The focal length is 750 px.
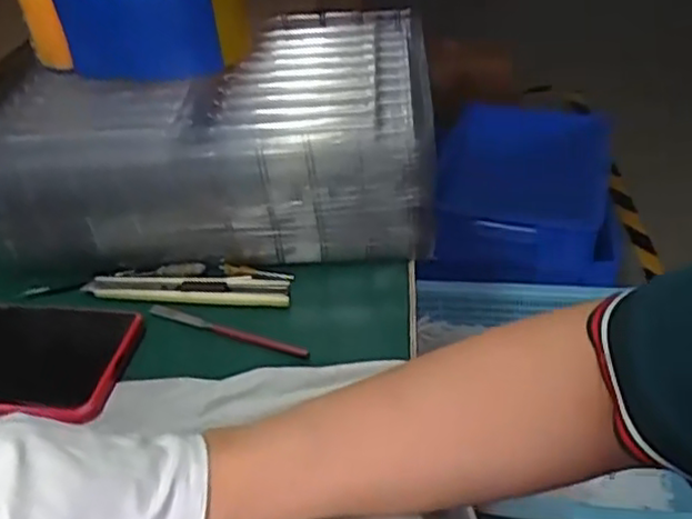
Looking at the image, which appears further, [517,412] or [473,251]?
[473,251]

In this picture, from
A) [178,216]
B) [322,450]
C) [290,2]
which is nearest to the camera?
[322,450]

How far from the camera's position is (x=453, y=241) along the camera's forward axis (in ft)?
4.063

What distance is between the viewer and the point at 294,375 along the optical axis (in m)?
0.393

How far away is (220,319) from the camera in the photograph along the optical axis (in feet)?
1.512

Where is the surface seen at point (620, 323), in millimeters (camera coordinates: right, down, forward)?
(120, 28, 324)

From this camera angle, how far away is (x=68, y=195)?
1.449 feet

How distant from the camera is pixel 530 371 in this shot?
0.330 m

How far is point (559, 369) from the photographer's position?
330 mm

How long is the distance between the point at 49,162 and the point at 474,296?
538mm

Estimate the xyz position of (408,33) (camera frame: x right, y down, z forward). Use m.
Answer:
(0.044, -0.160, 0.526)

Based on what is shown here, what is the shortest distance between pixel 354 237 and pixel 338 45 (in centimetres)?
14.7

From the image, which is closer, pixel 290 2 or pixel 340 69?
pixel 340 69

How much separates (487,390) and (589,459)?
5.5cm

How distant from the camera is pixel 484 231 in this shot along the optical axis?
1241 mm

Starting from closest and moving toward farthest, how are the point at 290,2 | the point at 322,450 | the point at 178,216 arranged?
the point at 322,450 → the point at 178,216 → the point at 290,2

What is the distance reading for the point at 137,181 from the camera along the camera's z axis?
1.442ft

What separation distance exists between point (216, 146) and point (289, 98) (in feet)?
0.211

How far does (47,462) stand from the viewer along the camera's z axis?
0.272m

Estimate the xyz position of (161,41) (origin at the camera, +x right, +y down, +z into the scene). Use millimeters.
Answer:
(-112, -133, 460)

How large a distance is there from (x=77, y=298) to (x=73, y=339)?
77 millimetres

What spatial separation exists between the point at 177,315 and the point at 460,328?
47.7cm
